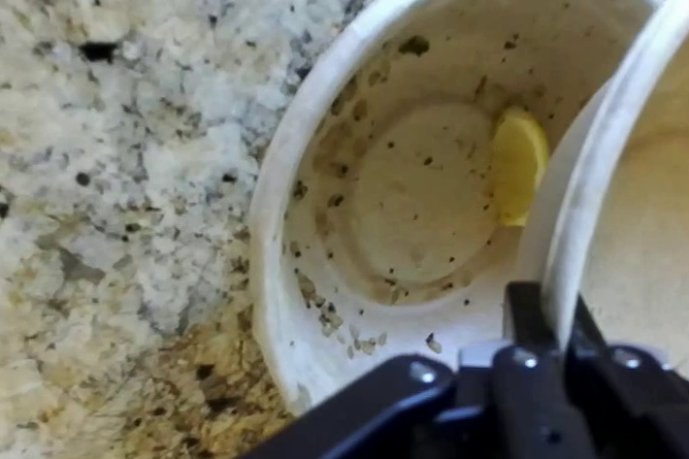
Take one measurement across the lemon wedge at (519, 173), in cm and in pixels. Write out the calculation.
Physical size: about 5.4 cm
Edge pixels: (519, 108), (519, 227)
Apparent size = 227 - 108 = 119 px
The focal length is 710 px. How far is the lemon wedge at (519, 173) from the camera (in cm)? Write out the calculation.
Distance = focal length * physical size / apparent size = 710 * 5.4 / 119 = 32.2 cm
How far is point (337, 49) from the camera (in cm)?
20.1
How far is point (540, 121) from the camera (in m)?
0.319
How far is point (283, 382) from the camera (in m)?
0.233
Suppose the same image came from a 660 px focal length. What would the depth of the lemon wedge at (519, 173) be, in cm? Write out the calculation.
Distance = focal length * physical size / apparent size = 660 * 5.4 / 119 = 29.9 cm
